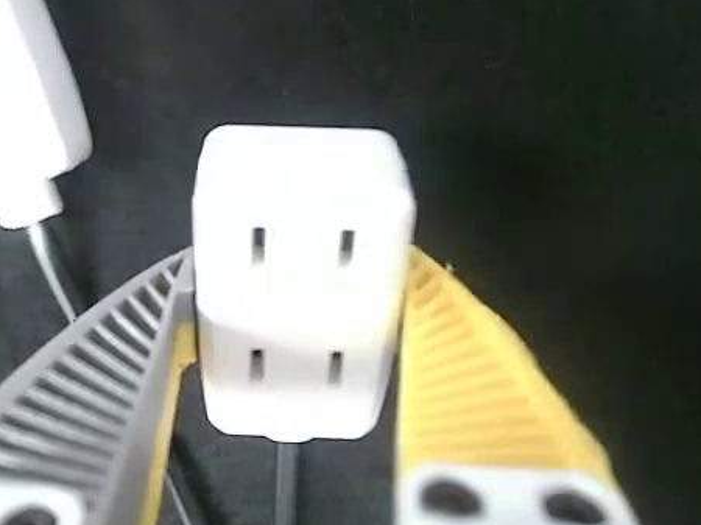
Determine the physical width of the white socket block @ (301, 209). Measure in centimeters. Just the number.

3.1

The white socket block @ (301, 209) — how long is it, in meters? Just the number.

0.053

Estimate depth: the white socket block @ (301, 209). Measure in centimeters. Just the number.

9.8

